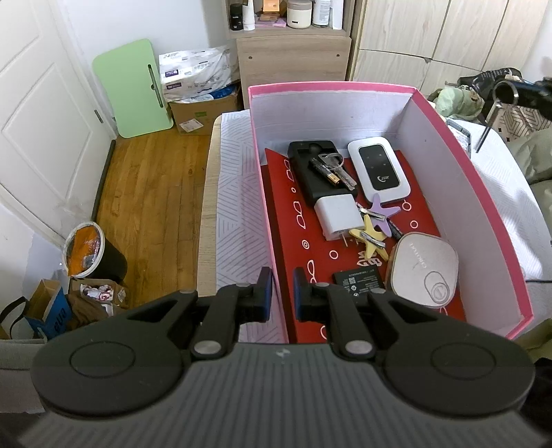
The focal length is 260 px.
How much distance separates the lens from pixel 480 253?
197 mm

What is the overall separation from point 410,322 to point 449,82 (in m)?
1.40

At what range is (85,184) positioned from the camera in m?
1.04

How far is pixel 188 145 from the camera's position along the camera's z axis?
132.8 cm

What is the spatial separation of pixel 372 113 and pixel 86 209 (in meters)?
1.32

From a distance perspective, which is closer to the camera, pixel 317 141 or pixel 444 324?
pixel 444 324

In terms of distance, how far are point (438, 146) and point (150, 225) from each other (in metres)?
1.15

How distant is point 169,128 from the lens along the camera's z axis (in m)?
1.39

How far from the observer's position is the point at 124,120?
1275 mm

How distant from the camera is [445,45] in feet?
2.62

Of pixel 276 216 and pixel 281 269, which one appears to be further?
pixel 276 216

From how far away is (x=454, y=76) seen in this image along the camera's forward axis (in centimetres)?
94.5

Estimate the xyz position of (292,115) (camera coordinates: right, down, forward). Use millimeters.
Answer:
(14, -111, 284)

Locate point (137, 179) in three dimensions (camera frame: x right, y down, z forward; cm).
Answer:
(-75.6, -16.8, 122.1)

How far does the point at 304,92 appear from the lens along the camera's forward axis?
26.0 cm

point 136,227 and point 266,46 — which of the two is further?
point 136,227

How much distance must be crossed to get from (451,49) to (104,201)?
1900 millimetres
